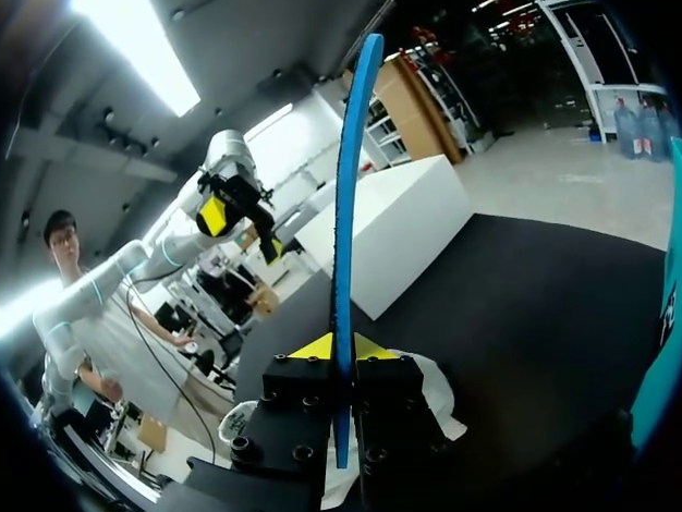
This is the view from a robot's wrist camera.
For this image, is the spot at pixel (497, 352) less than 40 centimeters away from the camera? Return a boolean. -> true
How far into the scene is the spot at pixel (269, 358), counting from the camera? -> approximately 51.6 centimeters
What distance is the spot at pixel (230, 424) from the camera at? -> approximately 14.2 centimeters
